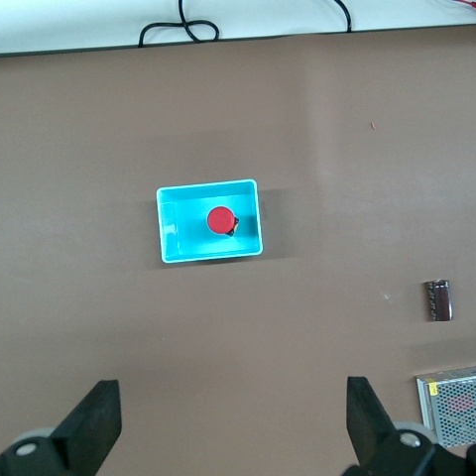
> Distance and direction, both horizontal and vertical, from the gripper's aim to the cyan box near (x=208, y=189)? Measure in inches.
left 2.6 inches; up 4.1 inches
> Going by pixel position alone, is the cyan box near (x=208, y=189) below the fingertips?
no
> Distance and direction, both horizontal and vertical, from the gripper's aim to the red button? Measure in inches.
left 1.7 inches; up 2.4 inches
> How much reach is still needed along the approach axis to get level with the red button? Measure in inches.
approximately 14.8 inches
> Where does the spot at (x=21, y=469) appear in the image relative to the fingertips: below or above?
below
